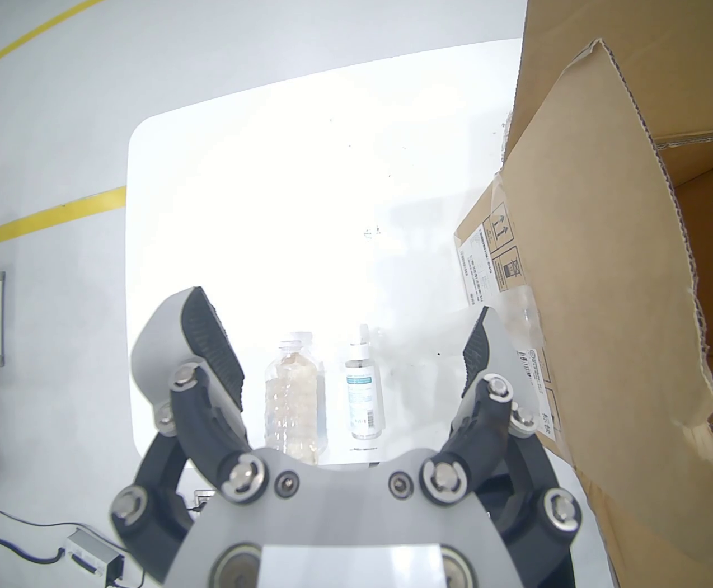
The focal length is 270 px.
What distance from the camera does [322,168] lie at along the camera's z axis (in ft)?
1.31

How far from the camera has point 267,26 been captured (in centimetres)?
116.5

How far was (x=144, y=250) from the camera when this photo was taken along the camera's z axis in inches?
16.29

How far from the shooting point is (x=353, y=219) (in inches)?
15.29

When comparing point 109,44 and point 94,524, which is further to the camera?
point 109,44

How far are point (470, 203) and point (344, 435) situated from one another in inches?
14.37

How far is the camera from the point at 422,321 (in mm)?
367

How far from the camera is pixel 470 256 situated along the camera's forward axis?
1.016 feet

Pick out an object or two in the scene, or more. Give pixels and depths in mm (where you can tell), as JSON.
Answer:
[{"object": "spray bottle", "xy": [364, 390], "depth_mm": 328}, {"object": "table", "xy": [277, 194], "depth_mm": 402}, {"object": "cardboard box", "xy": [602, 278]}, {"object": "clear plastic bottle", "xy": [291, 398]}]

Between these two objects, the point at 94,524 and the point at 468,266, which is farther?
the point at 94,524

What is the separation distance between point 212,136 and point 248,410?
43.9 cm

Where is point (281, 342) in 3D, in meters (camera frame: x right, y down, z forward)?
(-0.096, 0.062, 0.340)

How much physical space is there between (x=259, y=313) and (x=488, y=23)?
5.095ft

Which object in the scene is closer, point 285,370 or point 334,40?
point 285,370

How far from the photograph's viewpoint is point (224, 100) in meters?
0.42

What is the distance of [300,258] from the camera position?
39.1cm

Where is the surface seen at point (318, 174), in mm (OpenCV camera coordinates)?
(-57, -180, 399)

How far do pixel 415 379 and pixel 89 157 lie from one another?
1.77 meters
